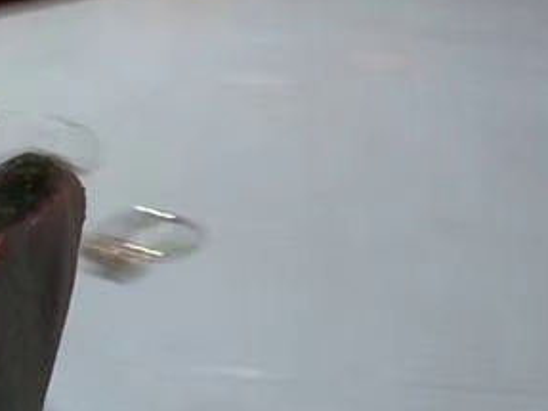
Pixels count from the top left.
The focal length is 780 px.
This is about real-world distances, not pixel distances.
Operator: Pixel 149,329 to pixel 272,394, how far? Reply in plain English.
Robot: Straight line: 6.6cm.
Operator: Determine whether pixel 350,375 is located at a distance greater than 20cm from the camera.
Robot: Yes
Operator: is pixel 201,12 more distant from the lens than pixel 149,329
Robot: Yes
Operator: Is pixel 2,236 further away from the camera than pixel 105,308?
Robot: No
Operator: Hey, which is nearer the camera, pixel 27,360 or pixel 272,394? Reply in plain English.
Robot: The nearer one is pixel 27,360.
